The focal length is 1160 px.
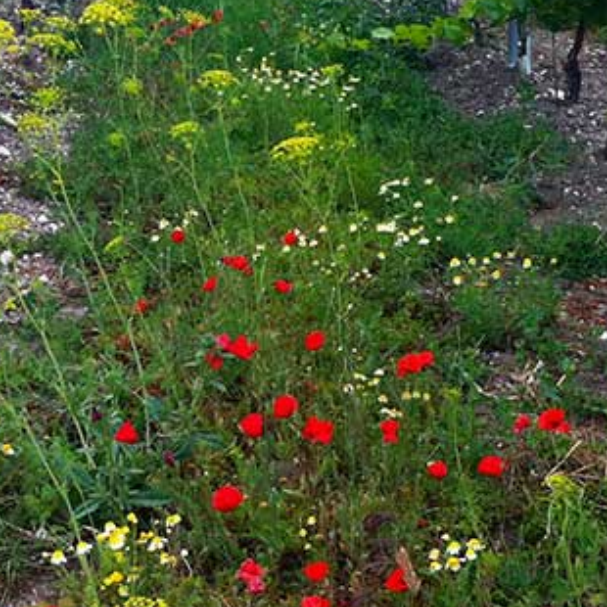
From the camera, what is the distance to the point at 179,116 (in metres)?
7.20

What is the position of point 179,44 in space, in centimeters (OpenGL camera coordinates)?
(-91, 190, -855)

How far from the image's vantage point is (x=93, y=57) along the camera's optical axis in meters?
9.39

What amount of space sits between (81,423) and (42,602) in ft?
2.48

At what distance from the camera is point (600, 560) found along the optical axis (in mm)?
3229

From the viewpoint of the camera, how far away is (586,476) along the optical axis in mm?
3505

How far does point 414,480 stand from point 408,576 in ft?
3.16

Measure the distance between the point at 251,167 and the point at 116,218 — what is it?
2.65ft

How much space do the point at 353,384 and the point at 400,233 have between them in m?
1.35

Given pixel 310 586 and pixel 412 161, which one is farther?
pixel 412 161

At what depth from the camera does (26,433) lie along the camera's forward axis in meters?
3.52

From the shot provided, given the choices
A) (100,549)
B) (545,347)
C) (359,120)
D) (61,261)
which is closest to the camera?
(100,549)

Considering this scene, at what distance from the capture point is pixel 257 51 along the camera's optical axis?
28.4 ft

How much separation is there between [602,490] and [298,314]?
149 cm

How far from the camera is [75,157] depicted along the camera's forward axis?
6.80m

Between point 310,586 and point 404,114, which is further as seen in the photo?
point 404,114

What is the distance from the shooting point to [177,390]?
13.1 ft

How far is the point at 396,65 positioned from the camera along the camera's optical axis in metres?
8.56

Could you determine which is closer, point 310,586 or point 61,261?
point 310,586

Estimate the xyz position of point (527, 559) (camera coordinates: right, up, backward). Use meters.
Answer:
(0.61, -0.70, -3.17)

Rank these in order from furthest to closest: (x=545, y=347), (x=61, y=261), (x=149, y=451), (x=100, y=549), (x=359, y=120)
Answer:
(x=359, y=120) > (x=61, y=261) > (x=545, y=347) > (x=149, y=451) > (x=100, y=549)

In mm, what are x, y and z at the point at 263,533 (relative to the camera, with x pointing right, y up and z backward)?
(-114, -652, -3283)

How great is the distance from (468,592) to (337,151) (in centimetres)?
319
